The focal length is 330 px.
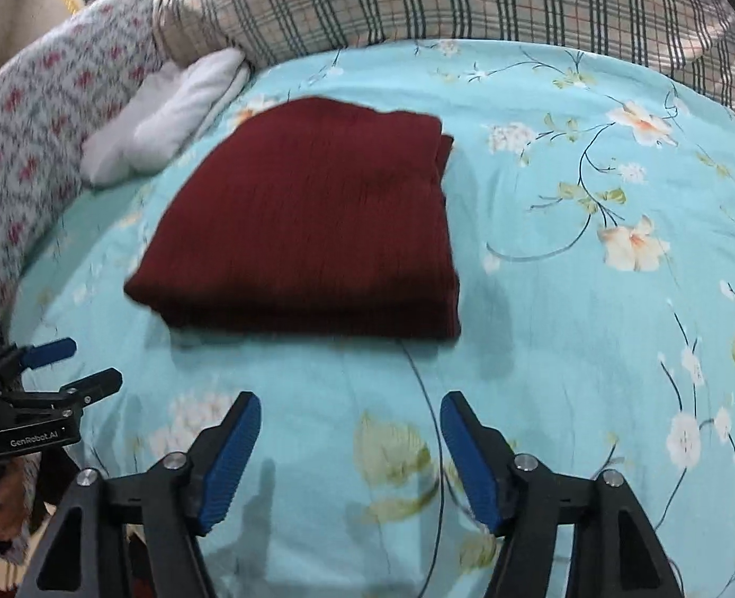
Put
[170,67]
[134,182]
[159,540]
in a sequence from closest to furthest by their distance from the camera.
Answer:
1. [159,540]
2. [134,182]
3. [170,67]

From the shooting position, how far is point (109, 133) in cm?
45.4

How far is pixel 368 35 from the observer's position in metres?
0.43

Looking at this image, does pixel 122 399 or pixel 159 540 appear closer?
pixel 159 540

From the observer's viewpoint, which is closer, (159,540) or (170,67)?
(159,540)

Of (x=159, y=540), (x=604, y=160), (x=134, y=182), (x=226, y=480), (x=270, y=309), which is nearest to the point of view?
(x=159, y=540)

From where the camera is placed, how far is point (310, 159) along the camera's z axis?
0.21m

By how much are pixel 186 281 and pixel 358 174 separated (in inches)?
5.12

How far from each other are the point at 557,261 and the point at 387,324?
124mm

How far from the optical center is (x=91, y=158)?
17.18 inches

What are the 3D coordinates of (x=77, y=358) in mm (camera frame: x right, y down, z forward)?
(-291, 57, 224)

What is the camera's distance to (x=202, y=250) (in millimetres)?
185

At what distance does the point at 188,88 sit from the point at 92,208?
29.4 centimetres

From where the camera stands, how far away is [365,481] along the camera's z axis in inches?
5.40

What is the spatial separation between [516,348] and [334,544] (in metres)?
0.14

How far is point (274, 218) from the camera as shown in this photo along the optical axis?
0.18 meters

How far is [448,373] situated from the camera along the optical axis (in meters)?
0.17

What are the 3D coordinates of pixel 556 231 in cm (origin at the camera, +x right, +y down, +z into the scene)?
(14.0, -5.0, 20.7)

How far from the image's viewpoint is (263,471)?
0.15m

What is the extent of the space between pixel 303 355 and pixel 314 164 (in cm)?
12.9

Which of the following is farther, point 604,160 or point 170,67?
point 170,67

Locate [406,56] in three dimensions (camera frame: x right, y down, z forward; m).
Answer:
(0.069, -0.390, 0.413)

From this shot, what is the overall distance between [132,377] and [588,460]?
11.83 inches
